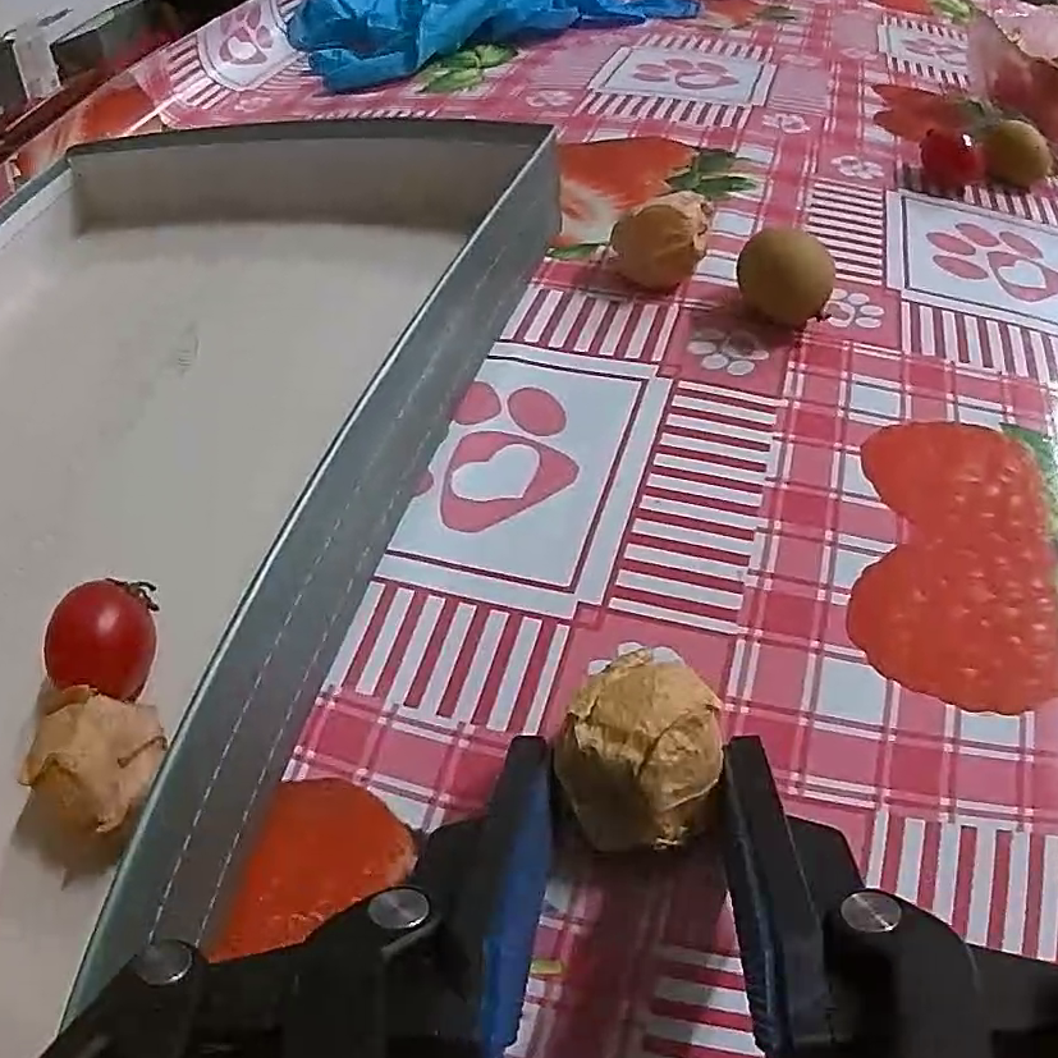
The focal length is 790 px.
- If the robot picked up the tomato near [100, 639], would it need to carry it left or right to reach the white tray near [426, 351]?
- right
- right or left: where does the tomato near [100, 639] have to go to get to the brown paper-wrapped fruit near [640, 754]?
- right
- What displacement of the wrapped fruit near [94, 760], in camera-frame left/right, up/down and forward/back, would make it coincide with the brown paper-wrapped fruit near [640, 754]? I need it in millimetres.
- right: 88 mm, up: 6 mm, forward: 4 mm
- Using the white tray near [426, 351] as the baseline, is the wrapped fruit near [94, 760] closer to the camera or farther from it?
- closer
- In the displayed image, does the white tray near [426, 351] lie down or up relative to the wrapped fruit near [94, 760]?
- up
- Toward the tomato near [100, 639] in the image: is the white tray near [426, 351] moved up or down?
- down
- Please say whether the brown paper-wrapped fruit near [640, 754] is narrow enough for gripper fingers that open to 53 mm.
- yep
